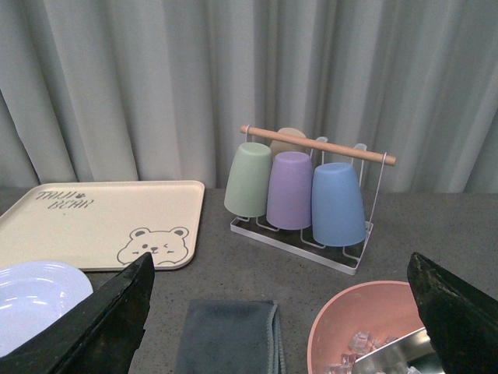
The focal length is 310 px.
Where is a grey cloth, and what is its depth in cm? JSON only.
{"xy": [230, 335], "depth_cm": 38.1}
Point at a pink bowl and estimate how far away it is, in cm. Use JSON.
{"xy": [366, 327], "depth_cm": 34.6}
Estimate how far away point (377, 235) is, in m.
0.567
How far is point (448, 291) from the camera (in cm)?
8.1
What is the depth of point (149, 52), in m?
0.573
